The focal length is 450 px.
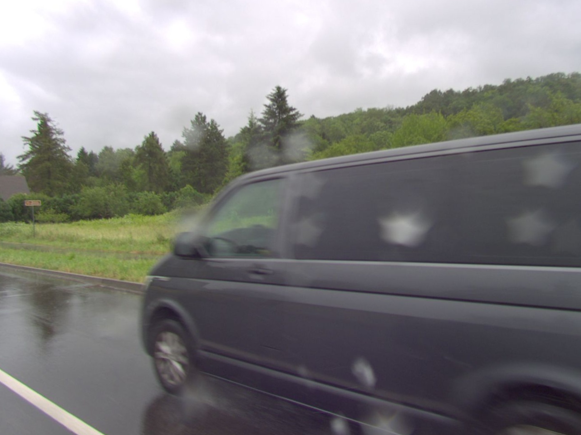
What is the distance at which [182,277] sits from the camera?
30.1 feet

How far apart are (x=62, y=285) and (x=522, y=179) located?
48.3m

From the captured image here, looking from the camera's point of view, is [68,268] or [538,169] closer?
[68,268]

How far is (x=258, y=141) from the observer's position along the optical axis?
2471 inches

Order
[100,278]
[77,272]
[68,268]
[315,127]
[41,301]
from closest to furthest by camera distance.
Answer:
[315,127] < [100,278] < [77,272] < [68,268] < [41,301]

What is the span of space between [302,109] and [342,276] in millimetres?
5819

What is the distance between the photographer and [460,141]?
50575mm

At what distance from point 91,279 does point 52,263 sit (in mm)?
3414

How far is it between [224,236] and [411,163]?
44543 millimetres

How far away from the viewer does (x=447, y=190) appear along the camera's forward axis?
167 feet

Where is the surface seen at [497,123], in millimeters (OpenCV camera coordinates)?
(24990, -11023, 54125)

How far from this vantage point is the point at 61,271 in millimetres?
13390

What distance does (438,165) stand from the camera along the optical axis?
170 ft

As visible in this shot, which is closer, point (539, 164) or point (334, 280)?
point (334, 280)

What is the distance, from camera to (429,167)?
6213 cm

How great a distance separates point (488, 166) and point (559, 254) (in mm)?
51337

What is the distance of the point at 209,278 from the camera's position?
945 cm

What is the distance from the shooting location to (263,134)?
199 ft

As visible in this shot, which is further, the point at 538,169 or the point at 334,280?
the point at 538,169

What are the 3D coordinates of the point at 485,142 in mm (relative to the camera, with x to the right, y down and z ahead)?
(22100, -8233, 50581)

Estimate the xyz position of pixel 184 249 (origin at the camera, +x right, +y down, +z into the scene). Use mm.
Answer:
(-3980, 1182, 17211)

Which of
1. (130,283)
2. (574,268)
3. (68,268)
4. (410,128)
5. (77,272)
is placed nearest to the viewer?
(574,268)

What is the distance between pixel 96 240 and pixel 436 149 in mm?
41281
